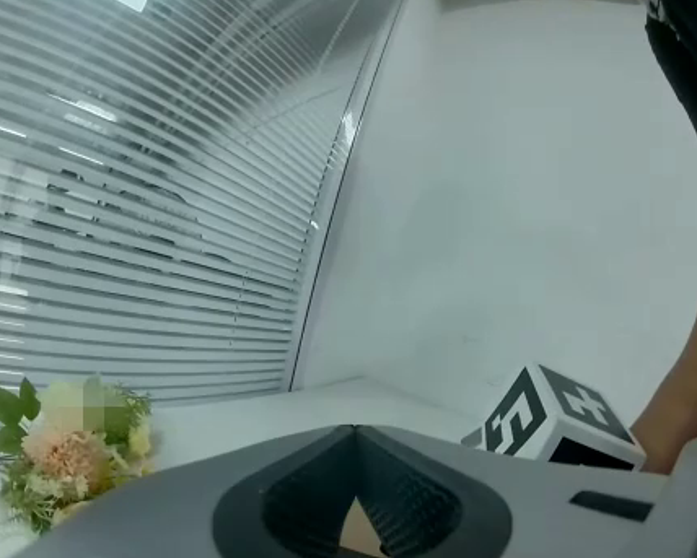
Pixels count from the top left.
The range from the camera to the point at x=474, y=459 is 6 cm.
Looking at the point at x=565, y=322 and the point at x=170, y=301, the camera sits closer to the point at x=170, y=301.
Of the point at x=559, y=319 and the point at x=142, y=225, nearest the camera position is the point at x=142, y=225.
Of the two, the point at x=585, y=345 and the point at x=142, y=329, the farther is the point at x=585, y=345.
